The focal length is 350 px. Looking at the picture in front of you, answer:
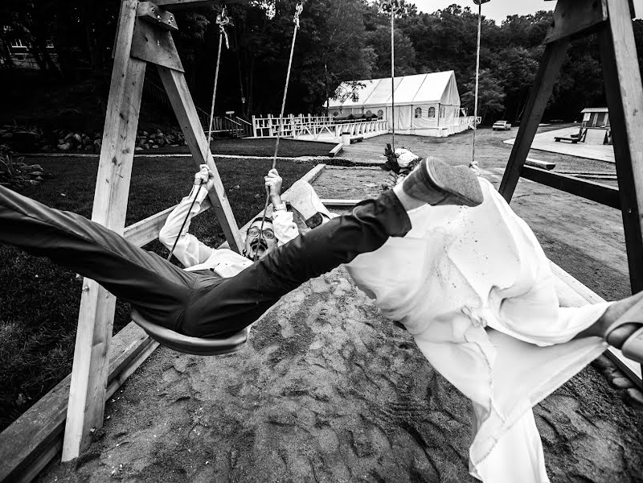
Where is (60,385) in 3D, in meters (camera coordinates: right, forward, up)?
(-1.60, 2.10, -0.88)

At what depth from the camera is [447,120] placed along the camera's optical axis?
2996 cm

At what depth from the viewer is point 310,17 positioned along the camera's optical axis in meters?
18.3

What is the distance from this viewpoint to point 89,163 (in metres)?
8.72

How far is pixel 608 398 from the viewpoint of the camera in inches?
87.5

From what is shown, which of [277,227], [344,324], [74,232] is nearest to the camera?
[74,232]

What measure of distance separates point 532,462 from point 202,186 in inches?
101

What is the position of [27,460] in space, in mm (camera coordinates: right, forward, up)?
(-1441, 1684, -1074)

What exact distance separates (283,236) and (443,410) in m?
1.50

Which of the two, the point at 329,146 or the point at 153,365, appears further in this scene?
the point at 329,146

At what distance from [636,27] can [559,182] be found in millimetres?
59292

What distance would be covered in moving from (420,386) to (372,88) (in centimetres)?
3207

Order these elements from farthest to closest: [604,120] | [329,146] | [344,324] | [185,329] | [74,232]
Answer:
[604,120], [329,146], [344,324], [185,329], [74,232]

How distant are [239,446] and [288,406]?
37cm

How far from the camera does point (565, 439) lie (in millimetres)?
1954

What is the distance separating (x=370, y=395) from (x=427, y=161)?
1.60 m

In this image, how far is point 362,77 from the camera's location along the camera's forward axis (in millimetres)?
26475

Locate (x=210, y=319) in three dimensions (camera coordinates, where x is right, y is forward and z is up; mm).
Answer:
(-535, 1664, -376)

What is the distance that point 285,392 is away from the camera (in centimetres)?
229

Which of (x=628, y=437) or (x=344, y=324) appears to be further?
(x=344, y=324)

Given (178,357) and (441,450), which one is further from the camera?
(178,357)

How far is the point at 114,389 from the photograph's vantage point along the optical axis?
2252mm

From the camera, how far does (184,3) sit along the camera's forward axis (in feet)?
7.79
